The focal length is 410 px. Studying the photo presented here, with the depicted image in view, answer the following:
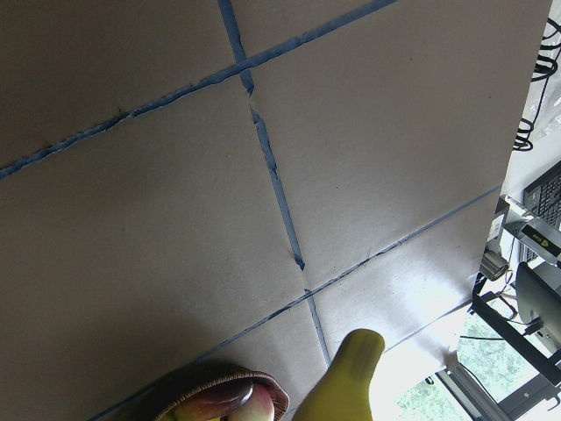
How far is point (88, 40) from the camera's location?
0.951ft

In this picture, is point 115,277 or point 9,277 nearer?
point 9,277

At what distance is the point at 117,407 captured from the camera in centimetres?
58.3

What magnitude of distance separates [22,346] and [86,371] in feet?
0.319

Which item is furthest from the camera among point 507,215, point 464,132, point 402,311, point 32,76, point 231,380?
point 507,215

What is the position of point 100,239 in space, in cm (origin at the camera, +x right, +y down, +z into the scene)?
(-17.6, 2.5, 39.7)

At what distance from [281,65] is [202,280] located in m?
0.271

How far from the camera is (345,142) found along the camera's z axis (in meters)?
0.475

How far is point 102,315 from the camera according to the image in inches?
18.07

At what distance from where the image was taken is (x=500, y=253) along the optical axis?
105.1cm

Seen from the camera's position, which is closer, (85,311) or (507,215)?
(85,311)

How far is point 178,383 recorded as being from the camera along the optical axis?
61.2 centimetres

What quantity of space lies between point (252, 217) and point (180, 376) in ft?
0.986

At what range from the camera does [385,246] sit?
0.660 m

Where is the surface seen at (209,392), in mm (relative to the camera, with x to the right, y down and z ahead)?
(-104, 261, 591)

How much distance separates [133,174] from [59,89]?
96 millimetres

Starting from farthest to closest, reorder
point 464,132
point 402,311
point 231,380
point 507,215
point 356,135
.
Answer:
1. point 507,215
2. point 402,311
3. point 231,380
4. point 464,132
5. point 356,135

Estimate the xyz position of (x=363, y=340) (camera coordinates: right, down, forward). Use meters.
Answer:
(0.045, 0.070, 0.222)

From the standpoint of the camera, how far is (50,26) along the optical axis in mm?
274

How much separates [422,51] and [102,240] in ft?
1.278

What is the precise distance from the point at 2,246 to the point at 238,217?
227 millimetres

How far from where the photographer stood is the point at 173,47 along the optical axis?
320mm
